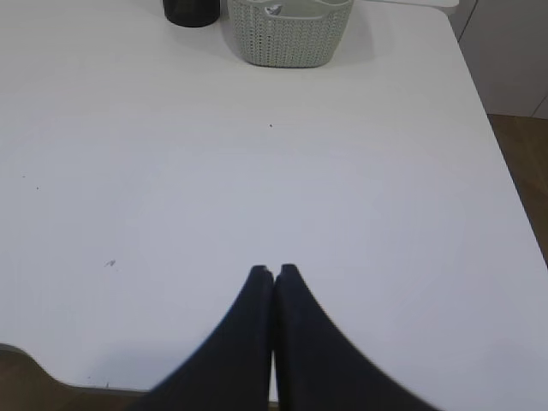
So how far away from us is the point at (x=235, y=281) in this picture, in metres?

0.355 metres or so.

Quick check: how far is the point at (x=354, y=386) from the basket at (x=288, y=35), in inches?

Estimated: 18.9 inches.

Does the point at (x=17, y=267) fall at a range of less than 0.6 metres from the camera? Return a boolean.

true

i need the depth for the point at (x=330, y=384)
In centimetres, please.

Approximately 6.5 centimetres.

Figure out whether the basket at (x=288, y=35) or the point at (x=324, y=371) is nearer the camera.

The point at (x=324, y=371), I think.

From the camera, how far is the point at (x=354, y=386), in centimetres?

6.4 centimetres, roughly.

